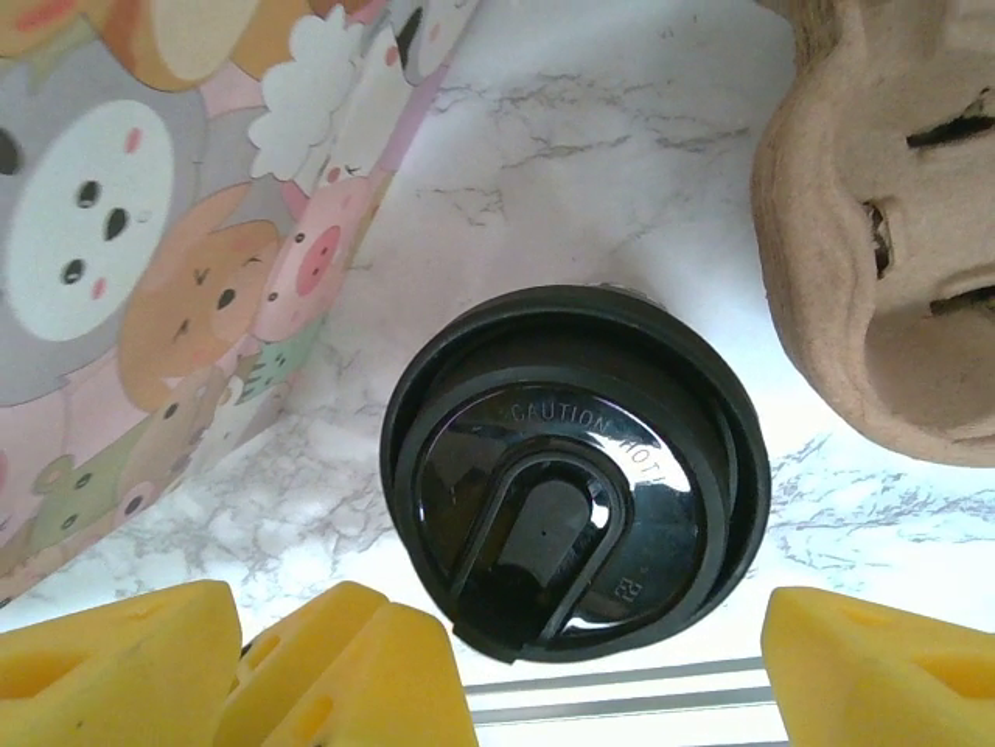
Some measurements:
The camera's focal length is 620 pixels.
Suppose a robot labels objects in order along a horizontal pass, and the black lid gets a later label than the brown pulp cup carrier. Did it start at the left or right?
Right.

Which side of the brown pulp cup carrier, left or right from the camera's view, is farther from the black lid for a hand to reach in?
Right.

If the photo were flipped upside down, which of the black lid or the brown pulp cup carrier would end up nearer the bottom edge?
The brown pulp cup carrier.

